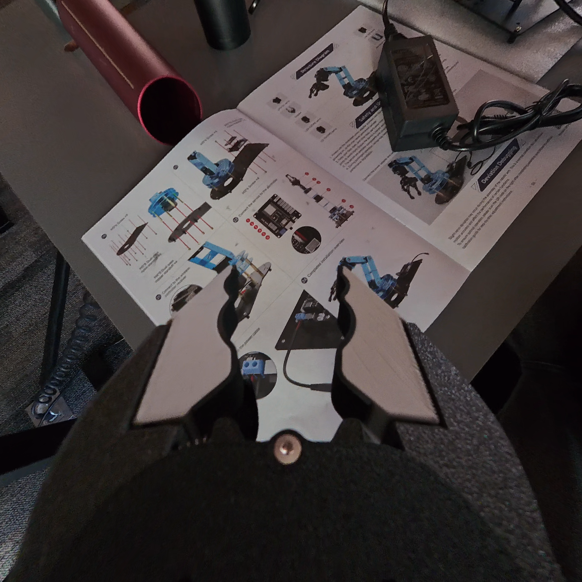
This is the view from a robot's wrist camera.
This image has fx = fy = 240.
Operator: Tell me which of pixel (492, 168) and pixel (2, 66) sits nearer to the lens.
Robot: Pixel (492, 168)
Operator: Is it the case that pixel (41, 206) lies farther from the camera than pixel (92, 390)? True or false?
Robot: False
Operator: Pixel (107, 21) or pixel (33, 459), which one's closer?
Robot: Pixel (107, 21)
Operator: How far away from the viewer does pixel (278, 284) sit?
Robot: ~0.204 metres
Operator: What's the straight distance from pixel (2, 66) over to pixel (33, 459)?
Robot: ~0.691 metres
